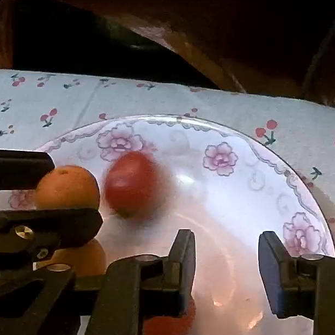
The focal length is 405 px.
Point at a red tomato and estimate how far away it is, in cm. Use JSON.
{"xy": [131, 176], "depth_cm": 19.5}
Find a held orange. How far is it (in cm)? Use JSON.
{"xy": [67, 187], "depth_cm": 16.2}
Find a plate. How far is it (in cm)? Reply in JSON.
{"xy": [277, 188], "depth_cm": 18.9}
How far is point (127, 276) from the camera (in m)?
0.087
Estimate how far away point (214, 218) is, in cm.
20.0
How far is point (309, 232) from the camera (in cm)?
16.9
